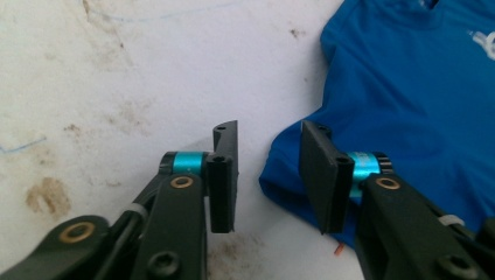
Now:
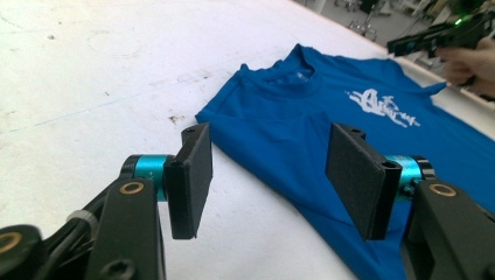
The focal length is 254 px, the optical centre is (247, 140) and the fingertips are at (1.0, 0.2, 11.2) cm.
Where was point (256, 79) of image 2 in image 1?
[377, 0]
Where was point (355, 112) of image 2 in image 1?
[477, 59]
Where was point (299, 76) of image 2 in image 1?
[421, 4]
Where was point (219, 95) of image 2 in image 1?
[340, 11]
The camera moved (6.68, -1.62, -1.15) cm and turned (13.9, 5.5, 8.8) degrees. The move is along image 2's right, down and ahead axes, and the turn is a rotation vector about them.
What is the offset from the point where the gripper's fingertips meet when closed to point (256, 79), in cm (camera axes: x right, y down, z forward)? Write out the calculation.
Same point in image 1: (377, 0)
Lens distortion: small
Without the rotation = (377, 0) rotated by (-13.9, -5.5, -8.8) degrees = (321, 62)
Parallax in x = 321 - 256 = 65 px
Pixels from centre = 321 - 247 = 74 px
Depth = (focal length * move right - pixels from centre * move ahead) / parallax = (254 * 6.68 - 74 * (-1.15)) / 65 = (1696.72 - (-85.1)) / 65 = 1781.82 / 65 = 27.4 cm
Right of the camera = (x - centre x) * depth / focal length = (256 - 247) * 27.4 / 254 = 1.0 cm
Down from the camera = (y - centre y) * depth / focal length = (79 - 140) * 27.4 / 254 = -6.6 cm
From the fingertips = (right, down, depth) - fingertips = (1.0, -6.6, 27.4) - (1.0, 0.2, 11.2) = (0.0, -6.8, 16.2) cm
Between the fingers? no
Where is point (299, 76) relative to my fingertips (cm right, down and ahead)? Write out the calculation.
Same point in image 1: (421, 4)
Lens distortion: small
Without the rotation = (421, 4) rotated by (-13.9, -5.5, -8.8) degrees = (358, 61)
Parallax in x = 358 - 299 = 59 px
Pixels from centre = 358 - 247 = 111 px
Depth = (focal length * move right - pixels from centre * move ahead) / parallax = (254 * 6.68 - 111 * (-1.15)) / 59 = (1696.72 - (-127.65)) / 59 = 1824.37 / 59 = 30.9 cm
Right of the camera = (x - centre x) * depth / focal length = (299 - 247) * 30.9 / 254 = 6.3 cm
Down from the camera = (y - centre y) * depth / focal length = (76 - 140) * 30.9 / 254 = -7.8 cm
From the fingertips = (right, down, depth) - fingertips = (6.3, -7.8, 30.9) - (1.0, 0.2, 11.2) = (5.3, -8.0, 19.7) cm
Between the fingers? no
